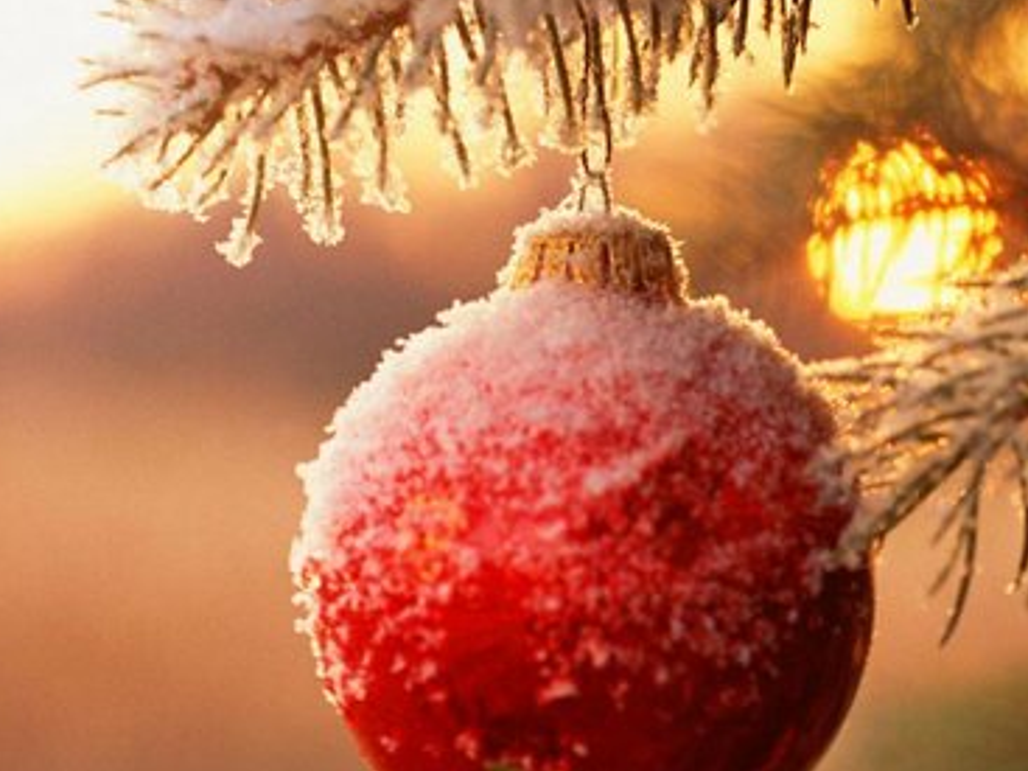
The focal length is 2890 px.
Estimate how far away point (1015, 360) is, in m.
0.267
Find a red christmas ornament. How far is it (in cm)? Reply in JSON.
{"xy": [586, 564], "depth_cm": 29.4}
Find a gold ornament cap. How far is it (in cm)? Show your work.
Position in the image: (598, 253)
Edge pixels: (516, 245), (682, 262)
Size in the image = sqrt((682 - 516)**2 + (262 - 245)**2) = 167 px
Actual size ~ 1.8 cm
Depth = focal length * actual size / size in the image = 2890 * 1.8 / 167 = 31.1 cm
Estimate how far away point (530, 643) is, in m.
0.295
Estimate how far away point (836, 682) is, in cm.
31.0
